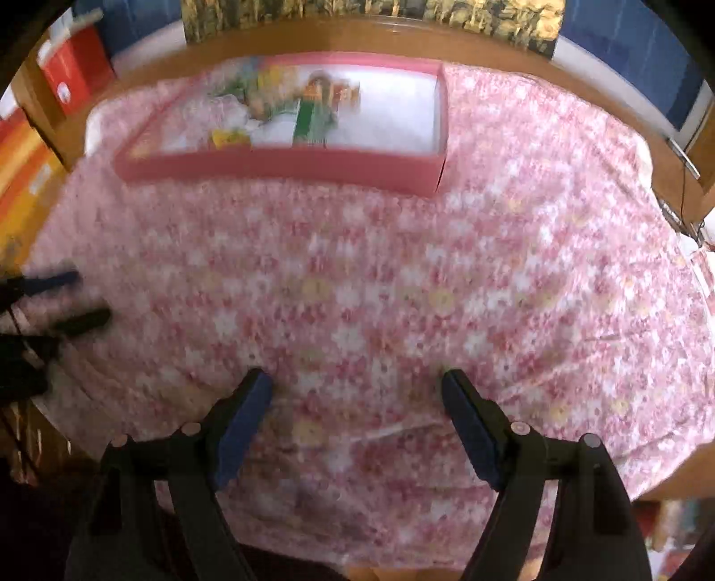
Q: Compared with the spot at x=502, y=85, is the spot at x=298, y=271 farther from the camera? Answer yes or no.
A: no
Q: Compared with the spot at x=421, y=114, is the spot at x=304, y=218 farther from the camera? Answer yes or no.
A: no
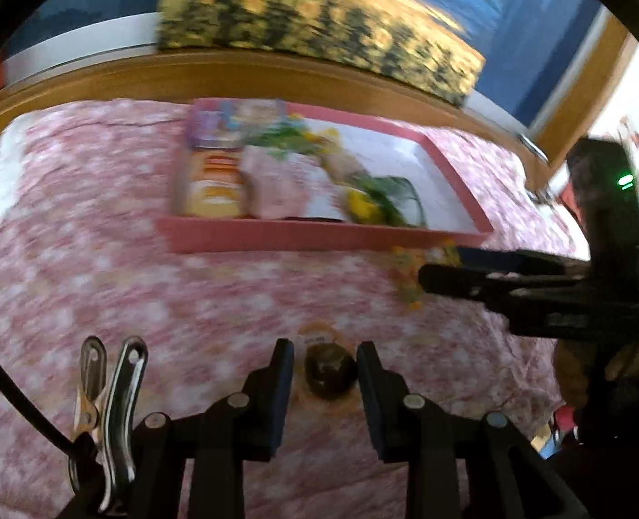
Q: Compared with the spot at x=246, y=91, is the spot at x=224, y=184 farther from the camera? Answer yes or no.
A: no
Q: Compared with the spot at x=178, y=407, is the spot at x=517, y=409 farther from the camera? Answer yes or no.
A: yes
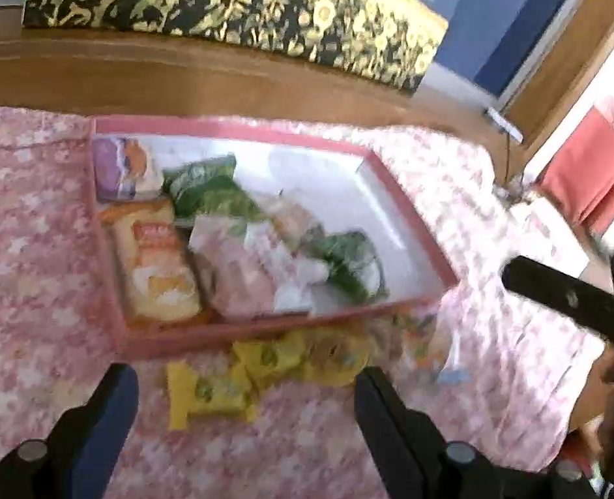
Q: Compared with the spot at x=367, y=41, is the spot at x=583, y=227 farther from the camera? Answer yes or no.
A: yes
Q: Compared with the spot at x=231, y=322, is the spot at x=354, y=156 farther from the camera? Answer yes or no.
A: yes
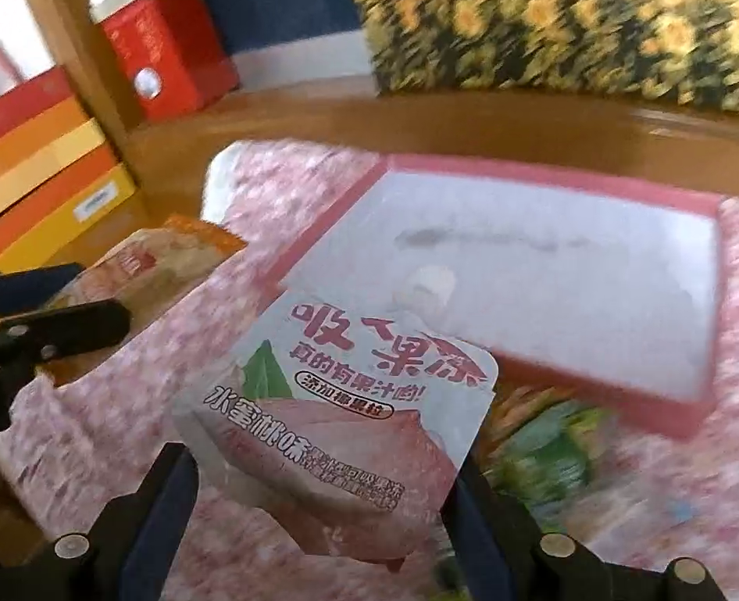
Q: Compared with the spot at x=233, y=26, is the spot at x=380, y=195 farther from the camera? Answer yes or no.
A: no
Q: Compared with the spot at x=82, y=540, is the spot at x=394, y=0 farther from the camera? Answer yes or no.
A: yes
